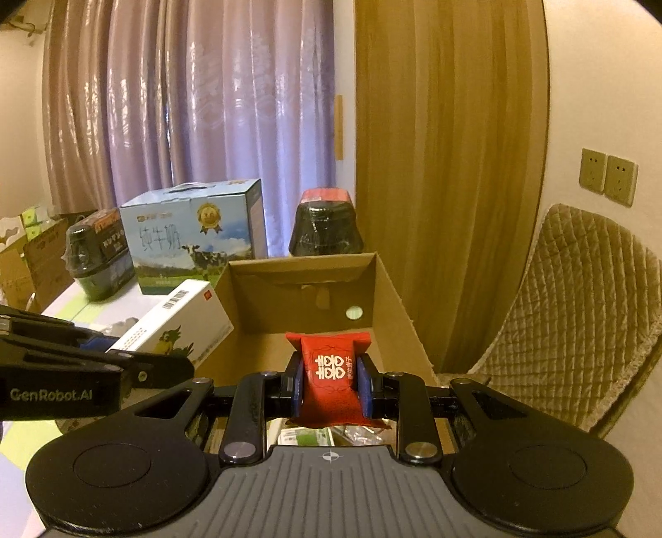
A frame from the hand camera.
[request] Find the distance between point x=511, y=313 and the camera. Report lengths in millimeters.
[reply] approximately 717 millimeters
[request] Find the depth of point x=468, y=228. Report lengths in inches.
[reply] approximately 28.0 inches
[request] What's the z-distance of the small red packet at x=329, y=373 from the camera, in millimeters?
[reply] approximately 126 millimeters
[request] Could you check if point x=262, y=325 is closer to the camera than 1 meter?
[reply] yep
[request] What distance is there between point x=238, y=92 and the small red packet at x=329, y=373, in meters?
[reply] approximately 1.501 meters
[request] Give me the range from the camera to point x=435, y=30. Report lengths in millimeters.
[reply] approximately 471 millimeters
